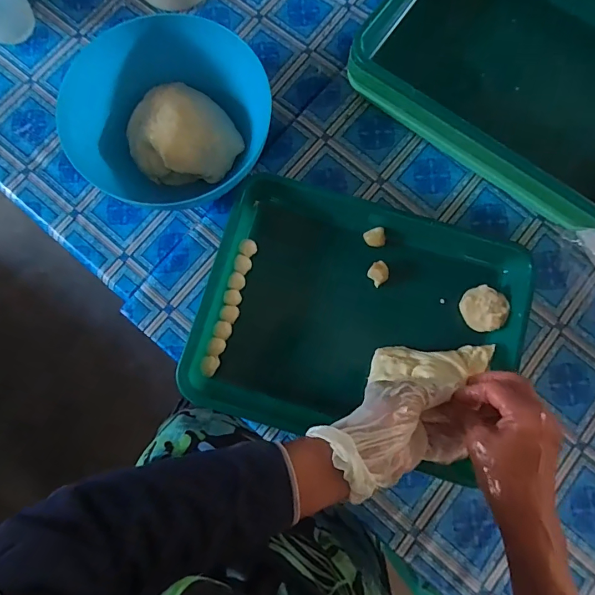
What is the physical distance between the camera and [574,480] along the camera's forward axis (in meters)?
0.501

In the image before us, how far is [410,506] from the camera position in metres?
0.497

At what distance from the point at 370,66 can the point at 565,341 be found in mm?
404

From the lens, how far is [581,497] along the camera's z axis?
19.62 inches

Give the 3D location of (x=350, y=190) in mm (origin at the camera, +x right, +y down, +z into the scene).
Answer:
(70, -145, 544)

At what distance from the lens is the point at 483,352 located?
0.474m

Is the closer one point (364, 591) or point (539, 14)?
point (364, 591)

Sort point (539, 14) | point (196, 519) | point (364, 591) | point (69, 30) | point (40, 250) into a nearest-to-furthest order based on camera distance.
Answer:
point (196, 519) < point (364, 591) < point (539, 14) < point (69, 30) < point (40, 250)

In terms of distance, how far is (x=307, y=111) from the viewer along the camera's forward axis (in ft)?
1.782

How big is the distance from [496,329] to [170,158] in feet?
1.464

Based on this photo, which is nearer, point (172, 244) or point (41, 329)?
point (172, 244)

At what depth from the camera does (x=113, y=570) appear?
0.269m

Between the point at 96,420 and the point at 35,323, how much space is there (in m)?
0.380

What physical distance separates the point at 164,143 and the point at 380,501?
493 millimetres

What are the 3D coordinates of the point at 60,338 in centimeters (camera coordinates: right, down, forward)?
(-74.9, 12.2, 134.4)

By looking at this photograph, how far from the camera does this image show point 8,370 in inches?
49.86

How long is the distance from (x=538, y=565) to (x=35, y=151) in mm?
721

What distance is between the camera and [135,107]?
54.5 cm

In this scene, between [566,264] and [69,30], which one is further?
[69,30]

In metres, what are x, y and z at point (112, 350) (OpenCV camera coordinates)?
(-0.629, 0.172, 1.445)

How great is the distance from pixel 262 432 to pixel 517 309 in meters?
0.327

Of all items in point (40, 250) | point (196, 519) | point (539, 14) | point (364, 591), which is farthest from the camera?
point (40, 250)

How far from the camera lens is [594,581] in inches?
19.26
